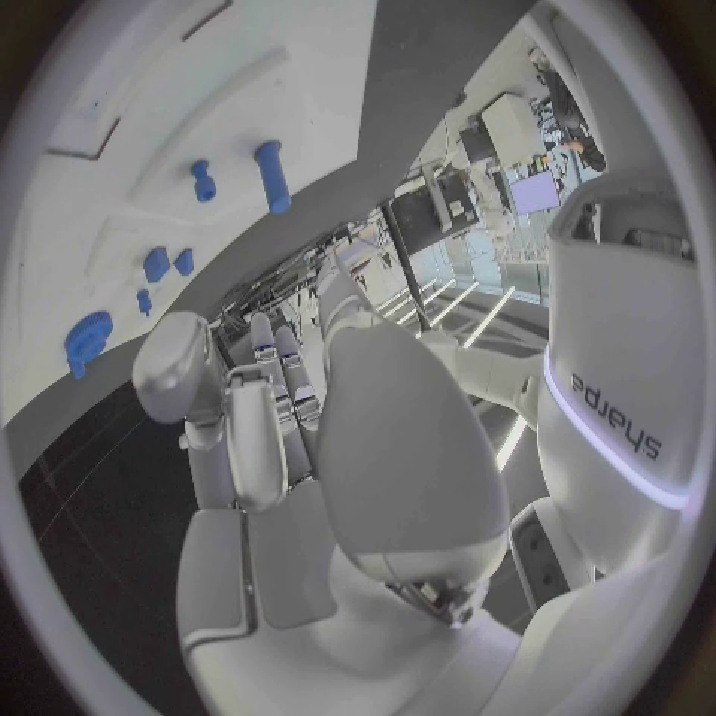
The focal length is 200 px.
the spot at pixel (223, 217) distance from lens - 6.1 in.
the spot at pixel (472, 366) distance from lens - 17.0 in.
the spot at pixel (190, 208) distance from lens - 4.3 in.
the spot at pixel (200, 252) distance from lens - 7.2 in.
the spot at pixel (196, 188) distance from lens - 3.3 in.
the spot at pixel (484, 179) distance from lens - 91.5 in.
